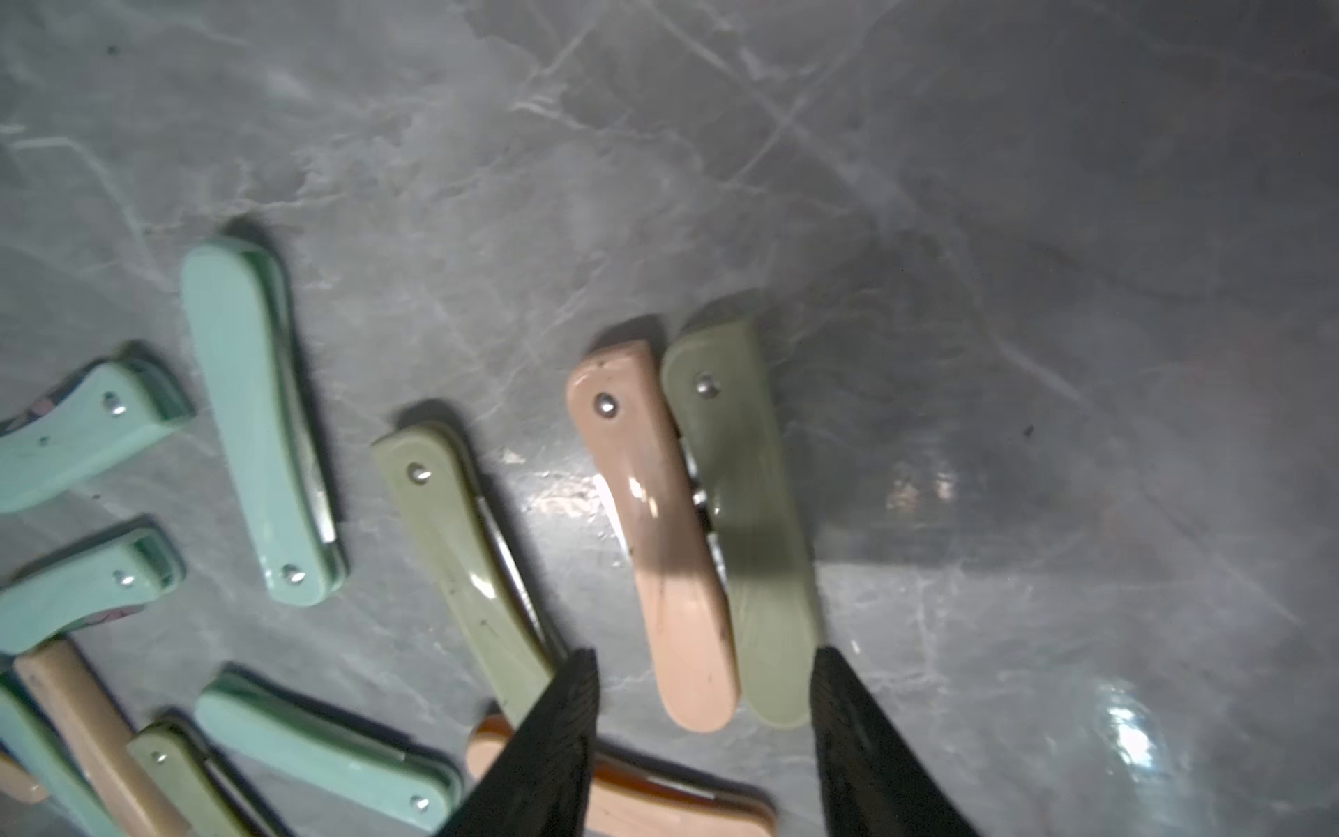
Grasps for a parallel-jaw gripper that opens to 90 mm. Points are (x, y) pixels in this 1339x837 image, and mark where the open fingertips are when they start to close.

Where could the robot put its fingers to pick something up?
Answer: [[371, 425], [552, 694]]

